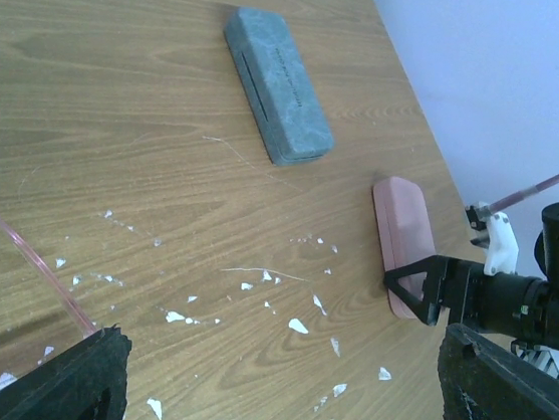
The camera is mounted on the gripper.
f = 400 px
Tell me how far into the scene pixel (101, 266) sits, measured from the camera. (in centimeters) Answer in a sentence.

The camera's distance to pixel (101, 266) comes out to 26.1 centimeters.

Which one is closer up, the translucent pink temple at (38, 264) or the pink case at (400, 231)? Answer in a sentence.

For the translucent pink temple at (38, 264) versus the pink case at (400, 231), closer to the camera is the translucent pink temple.

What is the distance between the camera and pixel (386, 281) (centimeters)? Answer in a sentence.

The camera's distance to pixel (386, 281) comes out to 43.1 centimeters.

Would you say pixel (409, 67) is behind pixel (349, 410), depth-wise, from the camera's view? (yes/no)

Yes

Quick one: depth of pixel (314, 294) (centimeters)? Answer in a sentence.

The camera sees pixel (314, 294) at a depth of 37.1 centimeters.

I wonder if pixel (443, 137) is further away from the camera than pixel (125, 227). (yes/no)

Yes

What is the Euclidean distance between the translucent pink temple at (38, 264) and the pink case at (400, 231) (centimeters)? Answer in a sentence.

A string stretched from the translucent pink temple at (38, 264) to the pink case at (400, 231) would measure 34.8 centimeters.

